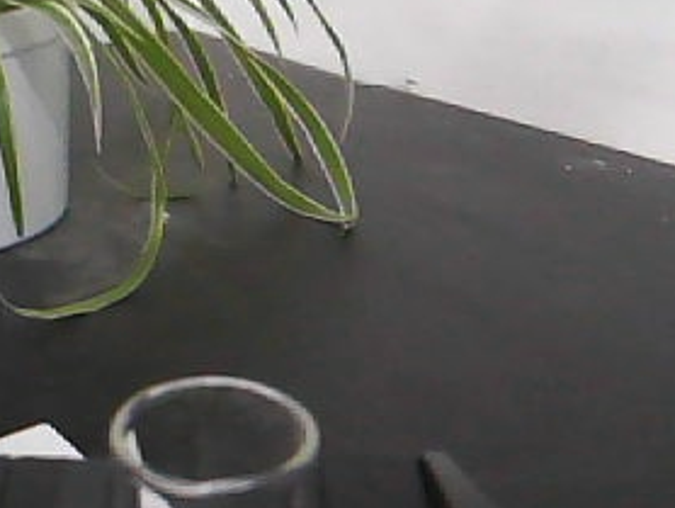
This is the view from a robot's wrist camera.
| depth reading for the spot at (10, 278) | 0.60 meters |
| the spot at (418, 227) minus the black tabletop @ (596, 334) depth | 0.12 meters |
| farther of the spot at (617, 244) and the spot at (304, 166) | the spot at (304, 166) |
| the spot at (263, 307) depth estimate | 0.56 meters |
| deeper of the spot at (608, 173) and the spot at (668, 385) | the spot at (608, 173) |
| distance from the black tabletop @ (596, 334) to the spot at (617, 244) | 0.10 meters |
